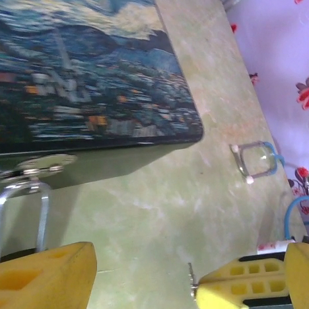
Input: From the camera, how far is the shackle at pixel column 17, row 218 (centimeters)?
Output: 15.9
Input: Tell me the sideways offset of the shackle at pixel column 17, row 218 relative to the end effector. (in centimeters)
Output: 10.7 to the left
